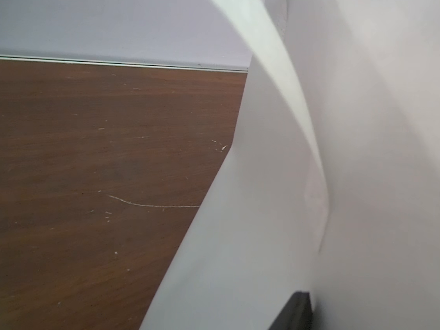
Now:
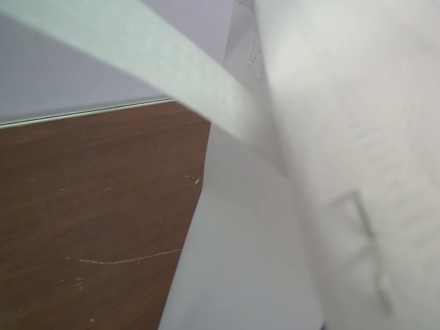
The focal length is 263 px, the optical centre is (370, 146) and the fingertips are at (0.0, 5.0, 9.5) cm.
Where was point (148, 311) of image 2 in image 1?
[166, 256]
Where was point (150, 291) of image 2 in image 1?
[171, 238]
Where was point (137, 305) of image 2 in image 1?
[157, 249]
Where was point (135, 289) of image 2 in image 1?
[157, 233]
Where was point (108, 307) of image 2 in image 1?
[131, 244]
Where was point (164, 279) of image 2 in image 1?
[183, 231]
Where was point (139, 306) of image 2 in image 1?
[159, 250]
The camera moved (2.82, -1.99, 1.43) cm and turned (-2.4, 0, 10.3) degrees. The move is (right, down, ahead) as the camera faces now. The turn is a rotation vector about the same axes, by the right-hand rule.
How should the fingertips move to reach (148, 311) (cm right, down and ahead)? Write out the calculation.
Same point in image 1: (166, 256)
Lens distortion: small
Corrected for the turn = (166, 256) rotated by (2.4, 0, -10.3) degrees = (191, 277)
Disparity in x = 191 - 148 = 43 px
Pixels from centre = 191 - 370 = -179 px
Depth = (focal length * move right - pixels from centre * move ahead) / disparity = (263 * 2.82 - (-179) * 1.43) / 43 = (741.66 - (-255.97)) / 43 = 997.63 / 43 = 23.2 cm
Right of the camera ≈ -19.7 cm
Down from the camera ≈ 13.5 cm
Offset = (right, down, depth) - fingertips = (-19.7, 13.5, 23.2) - (0.0, 5.0, 9.5) = (-19.7, 8.5, 13.7) cm
If I closed now, would that point be between the fingertips? no
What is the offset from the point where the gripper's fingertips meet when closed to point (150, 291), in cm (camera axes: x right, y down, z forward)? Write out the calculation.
Same point in image 1: (171, 238)
Lens distortion: small
Corrected for the turn = (171, 238) rotated by (2.4, 0, -10.3) degrees = (193, 259)
Disparity in x = 193 - 150 = 43 px
Pixels from centre = 193 - 370 = -177 px
Depth = (focal length * move right - pixels from centre * move ahead) / disparity = (263 * 2.82 - (-177) * 1.43) / 43 = (741.66 - (-253.11)) / 43 = 994.77 / 43 = 23.1 cm
Right of the camera ≈ -19.4 cm
Down from the camera ≈ 11.9 cm
Offset = (right, down, depth) - fingertips = (-19.4, 11.9, 23.1) - (0.0, 5.0, 9.5) = (-19.4, 6.9, 13.6) cm
If I closed now, would that point be between the fingertips? no
